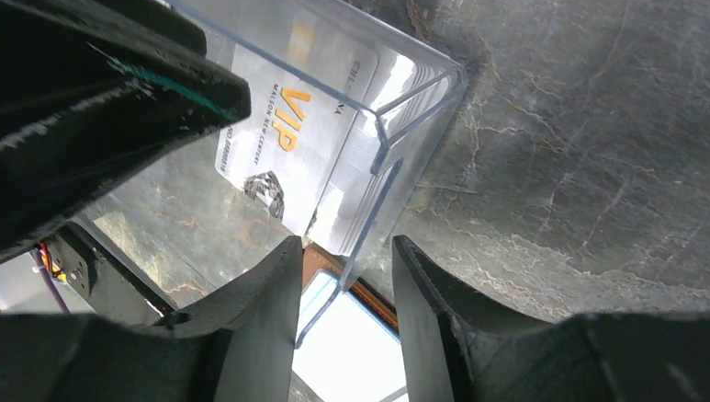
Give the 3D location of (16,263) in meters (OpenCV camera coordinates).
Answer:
(-0.491, 0.090, 0.564)

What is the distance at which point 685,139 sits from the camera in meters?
0.106

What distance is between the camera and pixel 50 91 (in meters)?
0.082

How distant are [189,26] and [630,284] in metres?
0.169

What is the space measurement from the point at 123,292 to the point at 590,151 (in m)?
0.404

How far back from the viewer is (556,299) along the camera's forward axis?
0.147 m

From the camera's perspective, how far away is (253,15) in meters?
0.160

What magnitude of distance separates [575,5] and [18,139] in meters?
0.138

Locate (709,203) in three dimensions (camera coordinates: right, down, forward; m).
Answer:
(0.098, 0.001, 0.110)

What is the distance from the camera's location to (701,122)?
103mm

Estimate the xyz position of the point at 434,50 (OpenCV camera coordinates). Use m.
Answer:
(0.026, -0.049, 0.130)

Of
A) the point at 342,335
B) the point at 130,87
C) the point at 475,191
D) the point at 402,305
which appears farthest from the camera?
the point at 342,335

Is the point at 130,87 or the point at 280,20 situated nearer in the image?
the point at 130,87

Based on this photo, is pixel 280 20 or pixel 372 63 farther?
pixel 280 20

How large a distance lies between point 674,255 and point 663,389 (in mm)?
115

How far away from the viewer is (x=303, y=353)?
0.256 metres

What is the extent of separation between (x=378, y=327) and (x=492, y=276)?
0.242 ft

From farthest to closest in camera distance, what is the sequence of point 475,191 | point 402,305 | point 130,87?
point 475,191
point 402,305
point 130,87

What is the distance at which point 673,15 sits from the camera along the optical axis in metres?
0.096

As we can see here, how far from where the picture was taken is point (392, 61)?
12.7cm

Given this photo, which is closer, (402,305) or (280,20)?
(402,305)

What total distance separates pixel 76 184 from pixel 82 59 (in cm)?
3.2

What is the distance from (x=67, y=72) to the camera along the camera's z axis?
0.082m
